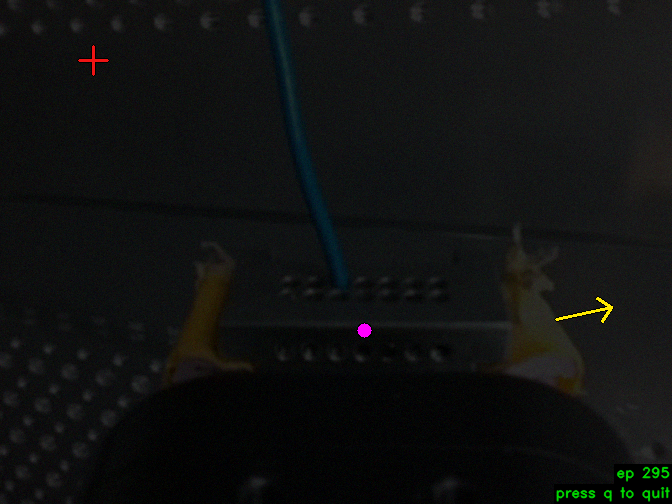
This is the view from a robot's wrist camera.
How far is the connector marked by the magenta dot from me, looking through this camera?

0.111 meters

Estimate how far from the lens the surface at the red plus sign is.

0.303 meters

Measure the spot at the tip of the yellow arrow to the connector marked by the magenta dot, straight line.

0.157 meters

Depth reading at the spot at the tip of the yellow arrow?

0.244 meters

